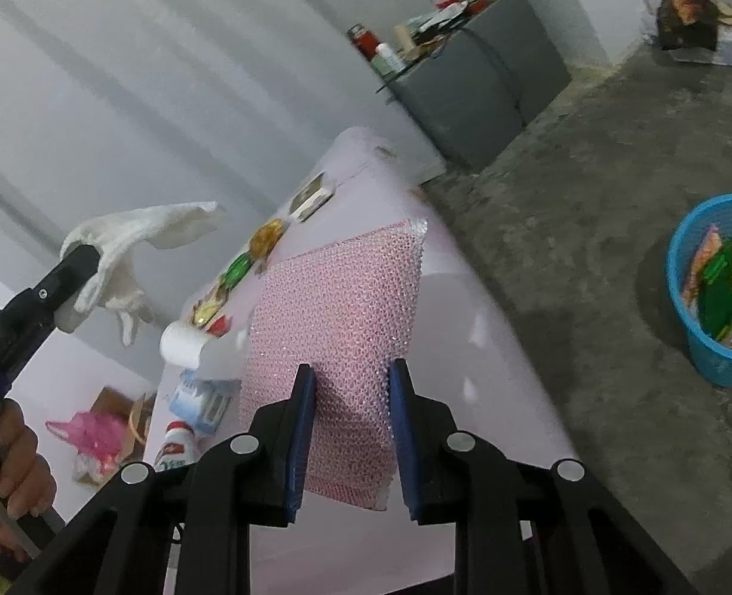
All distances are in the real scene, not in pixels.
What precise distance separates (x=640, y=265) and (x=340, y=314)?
744 millimetres

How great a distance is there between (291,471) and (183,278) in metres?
1.404

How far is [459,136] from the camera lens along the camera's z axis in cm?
103.8

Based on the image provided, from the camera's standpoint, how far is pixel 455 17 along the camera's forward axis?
869 mm

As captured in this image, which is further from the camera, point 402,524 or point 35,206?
point 35,206

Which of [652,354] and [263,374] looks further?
[652,354]

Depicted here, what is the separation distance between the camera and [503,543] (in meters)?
0.050

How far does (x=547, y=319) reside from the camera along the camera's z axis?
2.354 ft

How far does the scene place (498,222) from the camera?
37.93 inches

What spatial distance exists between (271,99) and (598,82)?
1.101m

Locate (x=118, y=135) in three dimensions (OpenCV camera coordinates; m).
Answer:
(-0.822, -0.538, 0.938)

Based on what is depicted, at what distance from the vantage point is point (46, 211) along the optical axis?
988 mm

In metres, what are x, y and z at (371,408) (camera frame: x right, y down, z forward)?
(0.002, 0.036, 0.117)

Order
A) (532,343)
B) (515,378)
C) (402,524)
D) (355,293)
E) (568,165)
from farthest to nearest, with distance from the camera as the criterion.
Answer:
(568,165)
(532,343)
(515,378)
(402,524)
(355,293)

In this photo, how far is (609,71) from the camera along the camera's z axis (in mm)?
895

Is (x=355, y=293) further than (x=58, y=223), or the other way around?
(x=58, y=223)

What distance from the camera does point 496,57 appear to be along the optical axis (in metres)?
0.899

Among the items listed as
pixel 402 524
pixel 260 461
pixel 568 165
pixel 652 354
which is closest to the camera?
pixel 260 461

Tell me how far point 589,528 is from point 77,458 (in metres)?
1.728

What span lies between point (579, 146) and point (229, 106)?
1.064m

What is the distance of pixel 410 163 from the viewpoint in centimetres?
122.9

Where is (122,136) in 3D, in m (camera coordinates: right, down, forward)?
(-0.807, -0.533, 0.945)

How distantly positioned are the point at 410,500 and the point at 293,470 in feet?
0.085
